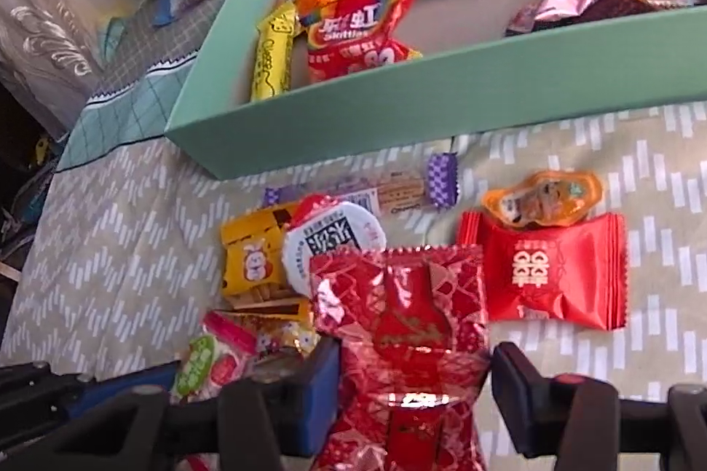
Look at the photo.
From the image, estimate how long the orange jelly cup at 542,197 really is.
53 mm.
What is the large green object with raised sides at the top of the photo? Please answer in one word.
Box
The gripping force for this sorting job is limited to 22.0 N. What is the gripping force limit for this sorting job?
The gripping force limit is 22.0 N.
From this vantage point, how far off is the crinkled red foil packet at 397,325?
134 mm.
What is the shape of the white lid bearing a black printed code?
Round and flat
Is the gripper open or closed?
The gripper is open, with its jaws apart.
